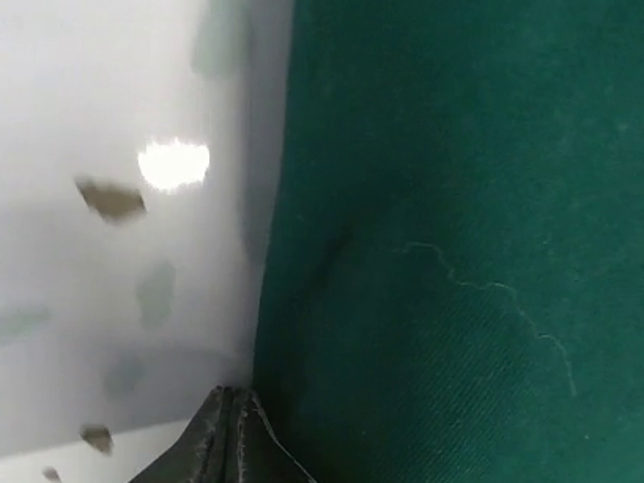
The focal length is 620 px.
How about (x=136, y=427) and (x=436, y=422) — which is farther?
(x=136, y=427)

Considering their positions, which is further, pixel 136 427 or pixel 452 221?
pixel 136 427

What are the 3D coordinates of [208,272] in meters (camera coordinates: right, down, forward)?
(-0.024, 0.007, 0.126)

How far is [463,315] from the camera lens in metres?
0.113

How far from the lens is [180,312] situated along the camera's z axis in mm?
128

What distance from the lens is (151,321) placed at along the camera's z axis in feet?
0.412

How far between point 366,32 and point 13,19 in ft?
0.183

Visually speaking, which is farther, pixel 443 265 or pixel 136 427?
pixel 136 427

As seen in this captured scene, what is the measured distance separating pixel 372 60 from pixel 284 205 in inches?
1.27

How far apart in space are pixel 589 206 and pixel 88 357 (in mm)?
103

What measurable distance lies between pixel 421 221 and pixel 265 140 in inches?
1.30

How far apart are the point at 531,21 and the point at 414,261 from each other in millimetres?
44

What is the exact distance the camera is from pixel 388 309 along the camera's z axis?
0.376 ft

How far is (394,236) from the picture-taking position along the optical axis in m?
0.115

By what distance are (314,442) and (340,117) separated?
6.4 centimetres

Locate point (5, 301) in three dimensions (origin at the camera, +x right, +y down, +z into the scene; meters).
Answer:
(-0.059, 0.011, 0.109)

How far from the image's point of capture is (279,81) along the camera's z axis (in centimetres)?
11.4

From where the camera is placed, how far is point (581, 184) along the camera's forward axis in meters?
0.119

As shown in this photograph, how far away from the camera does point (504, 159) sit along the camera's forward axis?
0.366 feet

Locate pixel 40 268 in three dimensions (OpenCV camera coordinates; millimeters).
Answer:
(-52, 5, 110)

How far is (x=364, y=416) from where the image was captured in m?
0.115
